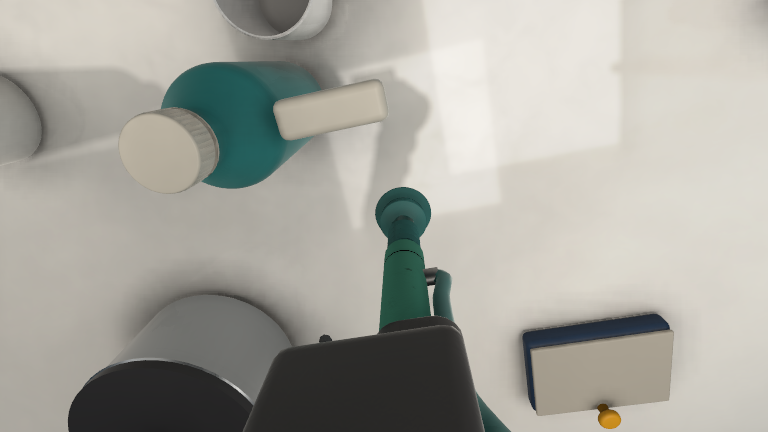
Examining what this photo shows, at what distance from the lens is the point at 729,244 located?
34.7 centimetres

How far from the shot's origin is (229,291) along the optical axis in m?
0.39

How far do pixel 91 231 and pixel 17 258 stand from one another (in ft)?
0.29

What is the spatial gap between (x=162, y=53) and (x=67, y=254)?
8.72 inches

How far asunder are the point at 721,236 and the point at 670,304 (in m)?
0.07

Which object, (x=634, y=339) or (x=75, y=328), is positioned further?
(x=75, y=328)

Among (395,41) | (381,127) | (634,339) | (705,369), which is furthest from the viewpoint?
(705,369)

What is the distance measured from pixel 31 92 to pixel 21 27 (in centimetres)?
4.9

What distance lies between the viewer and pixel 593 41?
0.957 feet

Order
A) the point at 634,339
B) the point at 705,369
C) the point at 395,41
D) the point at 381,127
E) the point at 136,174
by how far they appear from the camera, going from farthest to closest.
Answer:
the point at 705,369 > the point at 634,339 > the point at 381,127 > the point at 395,41 > the point at 136,174

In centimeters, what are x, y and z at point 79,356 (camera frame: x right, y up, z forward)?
(-32.9, -15.2, 42.4)

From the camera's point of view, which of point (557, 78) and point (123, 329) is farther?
point (123, 329)

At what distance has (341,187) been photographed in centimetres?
34.2

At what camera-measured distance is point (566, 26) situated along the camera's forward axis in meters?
0.29

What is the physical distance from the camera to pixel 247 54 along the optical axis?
304 millimetres

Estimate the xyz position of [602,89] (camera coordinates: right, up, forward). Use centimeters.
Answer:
(16.9, 9.8, 30.4)

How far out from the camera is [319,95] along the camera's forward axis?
0.17m

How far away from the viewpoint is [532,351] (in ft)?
1.20

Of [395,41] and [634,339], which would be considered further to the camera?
[634,339]

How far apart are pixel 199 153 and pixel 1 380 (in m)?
0.51

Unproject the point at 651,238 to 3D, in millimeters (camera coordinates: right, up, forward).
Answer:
(237, -20, 348)

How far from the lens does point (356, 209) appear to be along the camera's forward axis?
13.72 inches

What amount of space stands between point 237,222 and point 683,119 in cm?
38.2
